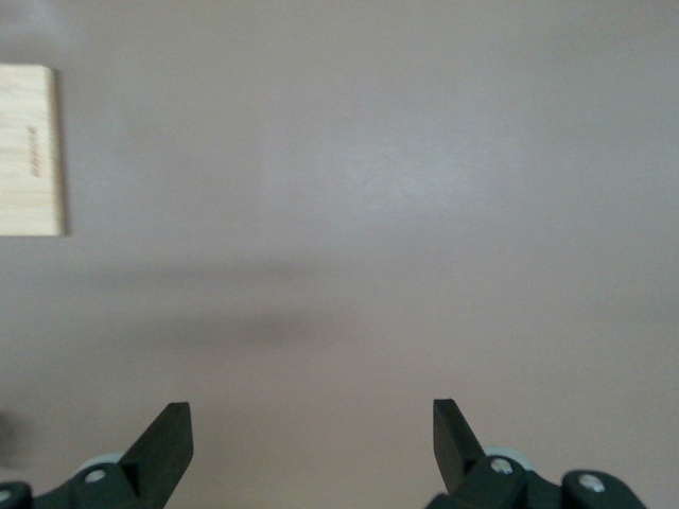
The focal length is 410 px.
From where the picture was taken, the surface at [144, 275] is about 61.8 cm away.
From the viewpoint of this photo, the surface at [381, 62] is 58.4 cm away.
The distance from the camera to the surface at [637, 178] is 60.6 cm.
The estimated depth of the surface at [584, 171] from the camera is 60.4 cm.
The distance of the surface at [144, 275] from the surface at [503, 401] is about 58.9 cm.
The straight-line distance between the surface at [381, 62] and the surface at [431, 36] is 7.9 cm.
